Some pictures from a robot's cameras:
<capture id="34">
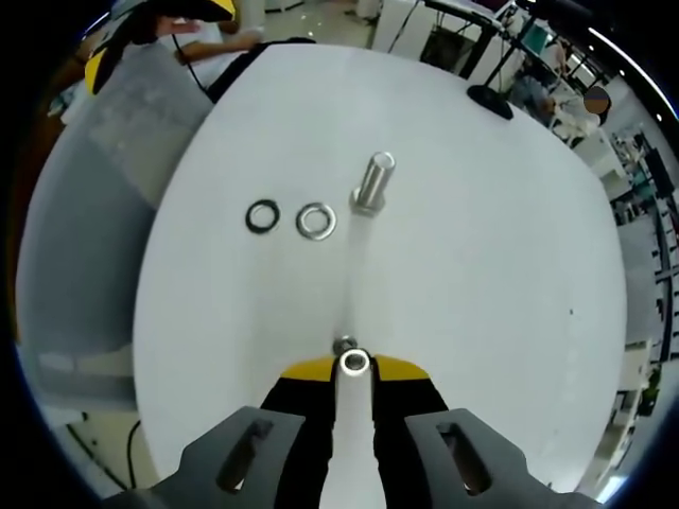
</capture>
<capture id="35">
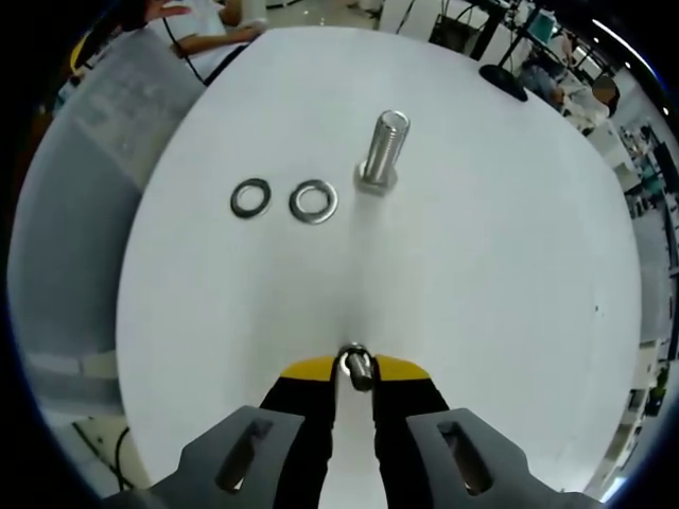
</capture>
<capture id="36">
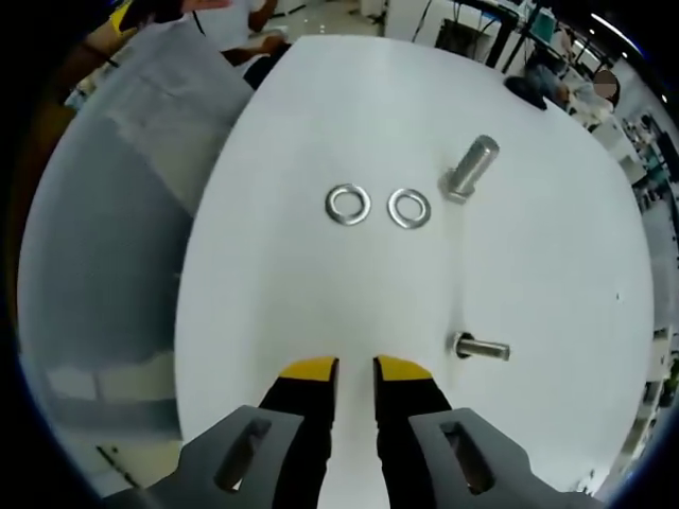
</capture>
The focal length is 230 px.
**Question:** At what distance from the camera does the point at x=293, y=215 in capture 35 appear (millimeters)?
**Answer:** about 158 millimeters

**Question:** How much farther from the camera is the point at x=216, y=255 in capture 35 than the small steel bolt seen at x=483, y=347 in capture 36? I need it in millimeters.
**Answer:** 40 millimeters

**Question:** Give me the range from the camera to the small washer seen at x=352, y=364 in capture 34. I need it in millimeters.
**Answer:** about 118 millimeters

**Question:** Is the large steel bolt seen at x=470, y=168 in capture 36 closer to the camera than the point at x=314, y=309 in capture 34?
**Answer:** yes

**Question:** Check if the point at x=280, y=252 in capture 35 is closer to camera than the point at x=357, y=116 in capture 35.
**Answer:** yes

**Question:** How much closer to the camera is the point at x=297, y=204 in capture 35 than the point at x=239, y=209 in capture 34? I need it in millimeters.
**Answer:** 36 millimeters

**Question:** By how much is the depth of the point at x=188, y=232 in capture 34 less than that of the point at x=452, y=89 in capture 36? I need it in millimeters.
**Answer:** 43 millimeters

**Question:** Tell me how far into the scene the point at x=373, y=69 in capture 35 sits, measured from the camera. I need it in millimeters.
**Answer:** about 211 millimeters

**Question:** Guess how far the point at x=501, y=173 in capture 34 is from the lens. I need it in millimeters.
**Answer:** about 251 millimeters

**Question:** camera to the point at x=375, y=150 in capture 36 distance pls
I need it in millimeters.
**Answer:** about 189 millimeters

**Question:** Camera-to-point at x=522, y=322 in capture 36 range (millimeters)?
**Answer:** about 149 millimeters

